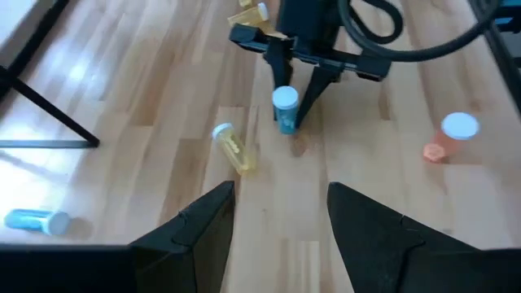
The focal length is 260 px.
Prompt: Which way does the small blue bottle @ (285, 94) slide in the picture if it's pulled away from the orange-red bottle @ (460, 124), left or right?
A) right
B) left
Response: B) left

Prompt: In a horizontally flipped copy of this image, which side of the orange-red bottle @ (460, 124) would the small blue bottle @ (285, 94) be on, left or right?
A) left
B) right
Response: B) right

